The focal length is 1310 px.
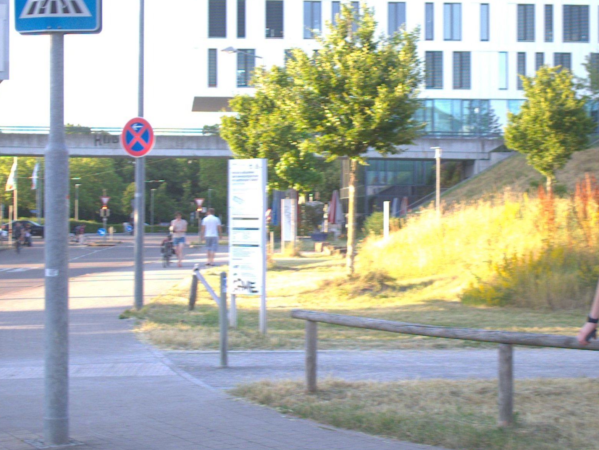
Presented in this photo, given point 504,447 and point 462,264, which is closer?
point 504,447

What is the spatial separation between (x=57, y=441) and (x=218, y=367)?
14.1 ft

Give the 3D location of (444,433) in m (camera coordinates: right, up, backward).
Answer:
(1.00, -1.42, -9.00)

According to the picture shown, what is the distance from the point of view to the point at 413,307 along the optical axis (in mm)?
21732

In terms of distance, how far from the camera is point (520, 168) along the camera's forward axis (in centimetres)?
7515

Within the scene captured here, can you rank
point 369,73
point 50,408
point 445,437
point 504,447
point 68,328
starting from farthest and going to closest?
1. point 369,73
2. point 68,328
3. point 50,408
4. point 445,437
5. point 504,447

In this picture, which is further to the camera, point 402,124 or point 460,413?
point 402,124

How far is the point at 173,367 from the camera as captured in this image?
1321cm

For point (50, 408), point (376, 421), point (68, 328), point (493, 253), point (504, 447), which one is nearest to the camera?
point (504, 447)

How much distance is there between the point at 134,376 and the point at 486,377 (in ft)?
11.1

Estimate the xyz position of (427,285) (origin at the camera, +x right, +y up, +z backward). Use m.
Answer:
(2.46, -1.16, -25.14)

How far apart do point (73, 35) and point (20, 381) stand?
4978 millimetres

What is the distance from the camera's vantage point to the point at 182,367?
43.3 ft

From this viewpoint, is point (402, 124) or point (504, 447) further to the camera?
point (402, 124)

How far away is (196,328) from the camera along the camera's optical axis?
56.0 feet

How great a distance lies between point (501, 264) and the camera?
2085cm

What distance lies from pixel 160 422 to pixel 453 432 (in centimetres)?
238

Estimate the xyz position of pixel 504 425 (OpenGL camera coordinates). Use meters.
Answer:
(1.48, -1.44, -9.48)

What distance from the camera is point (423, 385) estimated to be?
12035mm

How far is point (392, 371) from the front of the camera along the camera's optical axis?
13101 mm

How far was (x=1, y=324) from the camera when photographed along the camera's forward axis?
747 inches

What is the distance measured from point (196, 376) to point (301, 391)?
6.34ft

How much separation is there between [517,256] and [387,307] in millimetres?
2335
